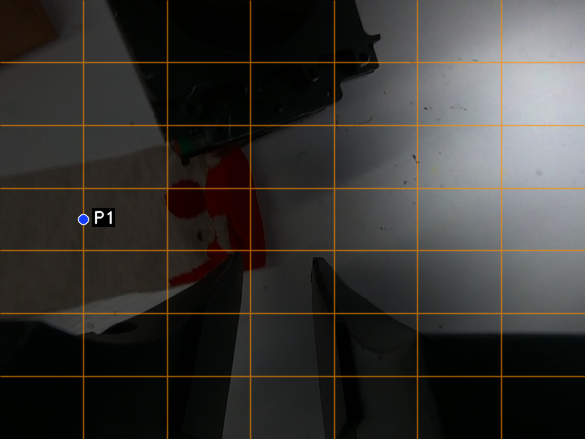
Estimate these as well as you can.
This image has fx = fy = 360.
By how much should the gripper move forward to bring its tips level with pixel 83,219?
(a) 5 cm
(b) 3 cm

(a)

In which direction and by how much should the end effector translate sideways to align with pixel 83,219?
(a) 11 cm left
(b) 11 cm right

(a)

